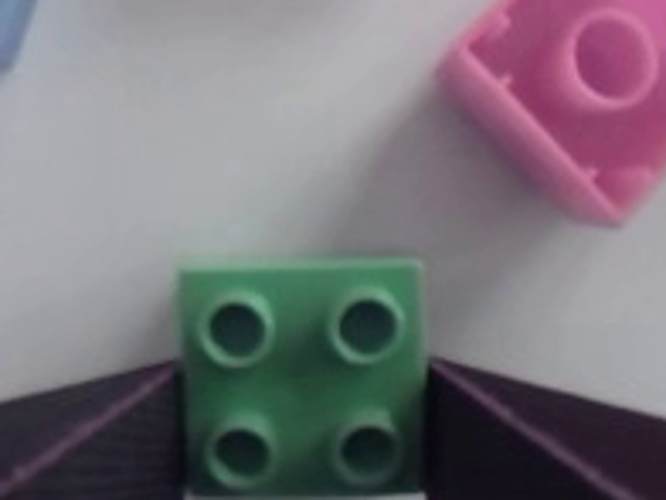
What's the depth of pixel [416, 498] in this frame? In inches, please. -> 4.7
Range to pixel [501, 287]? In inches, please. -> 4.6
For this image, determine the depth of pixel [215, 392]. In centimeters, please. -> 9.7
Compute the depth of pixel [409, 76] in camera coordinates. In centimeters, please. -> 11.4
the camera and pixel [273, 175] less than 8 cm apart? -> No
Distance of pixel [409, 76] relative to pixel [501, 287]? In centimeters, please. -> 3.5
